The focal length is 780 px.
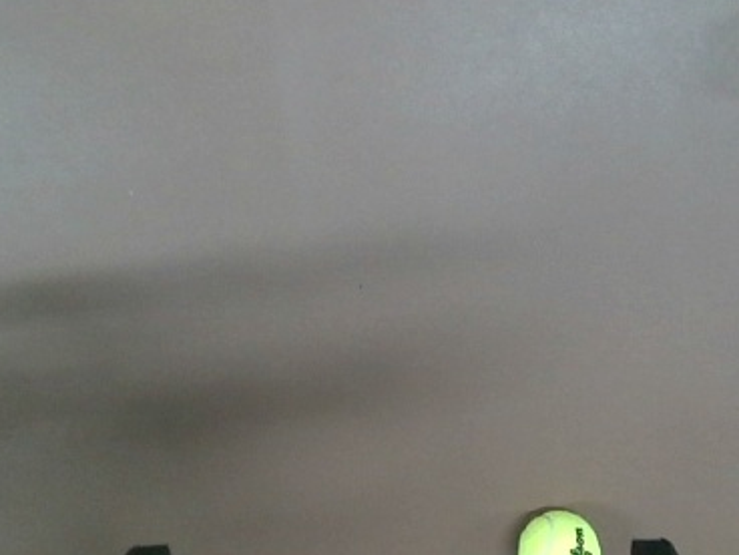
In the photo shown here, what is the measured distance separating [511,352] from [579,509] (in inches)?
6.07

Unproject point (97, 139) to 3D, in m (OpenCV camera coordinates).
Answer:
(-0.213, -0.109, 0.639)

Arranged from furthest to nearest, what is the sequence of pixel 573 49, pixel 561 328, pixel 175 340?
pixel 175 340, pixel 561 328, pixel 573 49

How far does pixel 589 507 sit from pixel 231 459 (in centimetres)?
31.1

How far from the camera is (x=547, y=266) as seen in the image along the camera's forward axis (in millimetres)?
615

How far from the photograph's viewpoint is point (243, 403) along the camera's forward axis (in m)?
0.673

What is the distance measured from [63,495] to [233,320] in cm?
22.7

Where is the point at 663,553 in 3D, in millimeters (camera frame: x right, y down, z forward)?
(53, 50, 136)

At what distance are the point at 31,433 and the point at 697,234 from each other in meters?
0.586

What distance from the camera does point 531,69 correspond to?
0.583 meters

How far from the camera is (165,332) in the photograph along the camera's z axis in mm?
668

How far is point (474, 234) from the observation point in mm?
617

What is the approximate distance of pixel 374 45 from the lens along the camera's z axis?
0.595 meters

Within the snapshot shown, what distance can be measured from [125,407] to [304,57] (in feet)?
1.085

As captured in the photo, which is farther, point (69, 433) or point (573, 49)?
point (69, 433)

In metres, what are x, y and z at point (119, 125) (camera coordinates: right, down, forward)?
(-0.195, -0.120, 0.634)

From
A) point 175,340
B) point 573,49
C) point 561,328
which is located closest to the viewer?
point 573,49

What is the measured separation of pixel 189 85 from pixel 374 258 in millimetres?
196

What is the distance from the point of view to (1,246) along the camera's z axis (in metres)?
0.669

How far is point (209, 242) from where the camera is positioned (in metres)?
0.646

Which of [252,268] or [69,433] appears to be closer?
[252,268]

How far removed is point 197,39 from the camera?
612mm

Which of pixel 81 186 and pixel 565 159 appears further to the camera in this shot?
pixel 81 186
